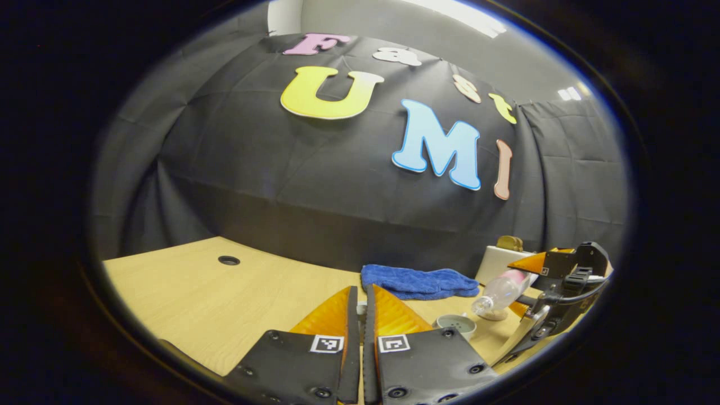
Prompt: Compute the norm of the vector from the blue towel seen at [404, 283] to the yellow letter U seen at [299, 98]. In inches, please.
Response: 27.9

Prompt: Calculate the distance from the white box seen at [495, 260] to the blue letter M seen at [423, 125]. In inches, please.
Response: 24.8

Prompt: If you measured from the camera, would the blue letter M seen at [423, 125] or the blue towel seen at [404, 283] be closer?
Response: blue towel

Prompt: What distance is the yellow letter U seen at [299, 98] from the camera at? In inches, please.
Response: 18.5

